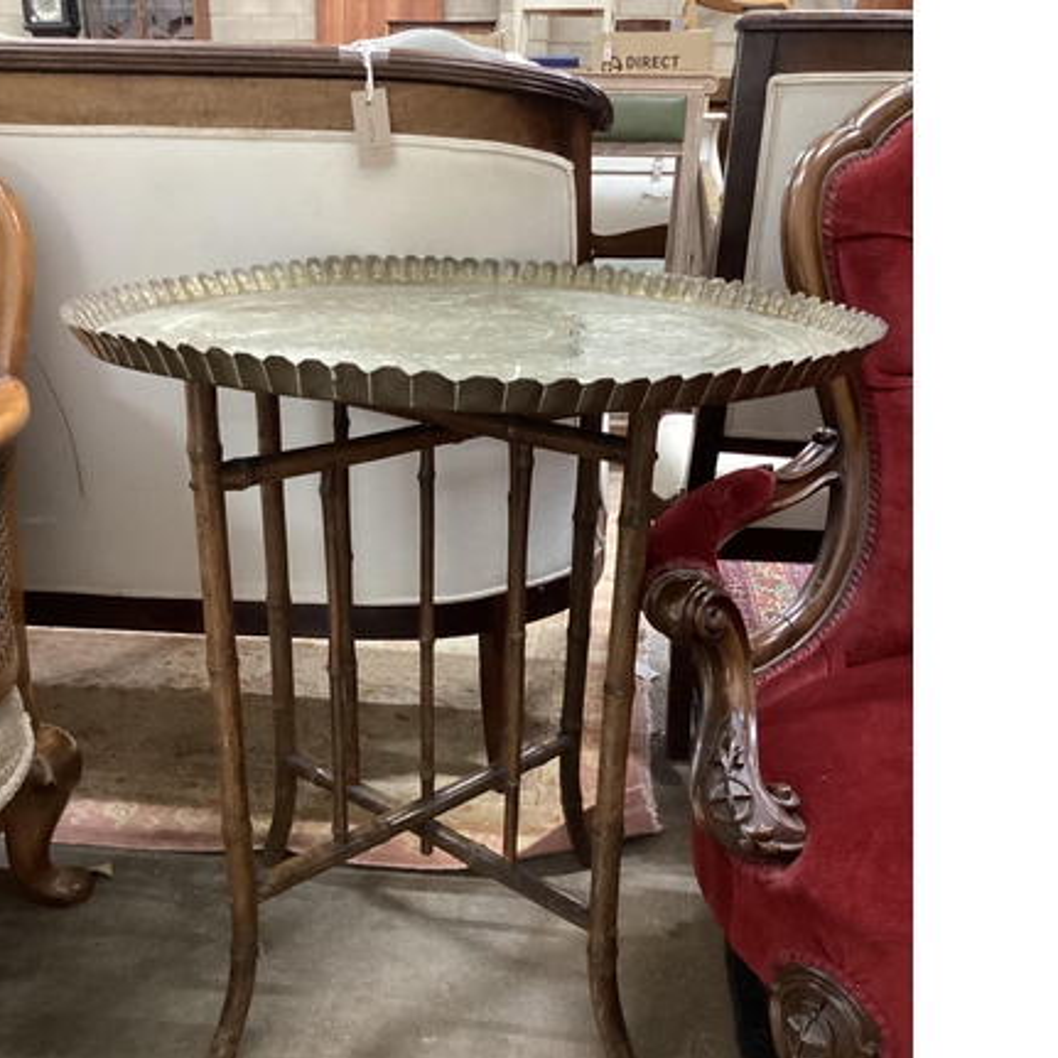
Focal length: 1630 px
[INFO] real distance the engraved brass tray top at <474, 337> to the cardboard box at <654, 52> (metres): 2.6
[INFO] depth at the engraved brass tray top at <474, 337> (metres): 1.4
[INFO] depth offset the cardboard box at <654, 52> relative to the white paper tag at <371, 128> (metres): 2.0
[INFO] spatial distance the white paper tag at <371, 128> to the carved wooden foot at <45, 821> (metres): 0.9
